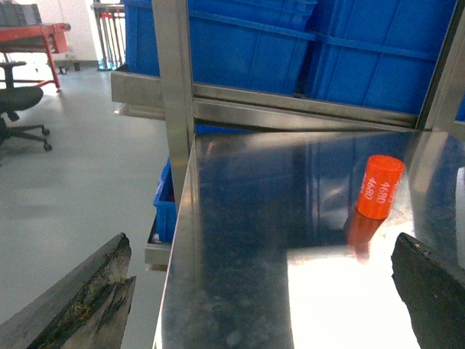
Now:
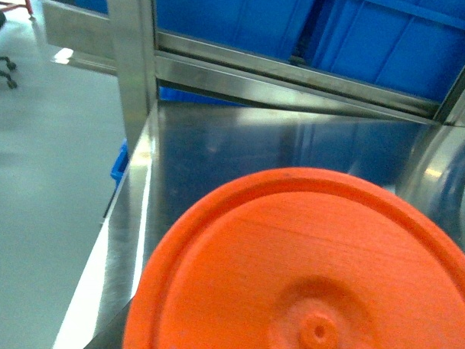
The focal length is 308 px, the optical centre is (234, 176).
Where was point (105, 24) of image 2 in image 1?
[155, 83]
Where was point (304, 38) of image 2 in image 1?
[302, 78]
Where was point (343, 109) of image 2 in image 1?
[340, 127]
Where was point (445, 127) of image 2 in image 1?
[425, 133]
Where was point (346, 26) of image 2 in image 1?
[333, 65]
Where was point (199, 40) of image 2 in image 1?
[223, 87]
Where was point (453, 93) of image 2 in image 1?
[425, 106]
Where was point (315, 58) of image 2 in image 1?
[312, 92]
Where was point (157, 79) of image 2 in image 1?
[194, 118]
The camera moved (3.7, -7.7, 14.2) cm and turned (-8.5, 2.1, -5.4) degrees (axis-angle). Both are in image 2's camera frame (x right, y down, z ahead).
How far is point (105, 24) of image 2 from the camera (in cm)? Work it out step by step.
Match in image 1: (155, 83)
Lens distortion: small
Corrected for the turn = (155, 83) rotated by (8.5, -2.1, 5.4) degrees = (150, 21)
Shift in x = 150 - 105 = 45 px
Pixels from centre = 150 - 234 = -84 px
Depth = (focal length · move right - pixels from centre · move ahead) / shift = (308 · 3.7 - (-84) · 14.2) / 45 = (1139.6 - (-1192.8)) / 45 = 2332.4 / 45 = 51.8 cm
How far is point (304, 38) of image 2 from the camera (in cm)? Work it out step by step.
Match in image 1: (302, 78)
Lens distortion: small
Corrected for the turn = (302, 78) rotated by (8.5, -2.1, 5.4) degrees = (305, 33)
Shift in y = 33 - 38 = -5 px, too small to triangulate
Estimated depth ≈ 68.6 cm
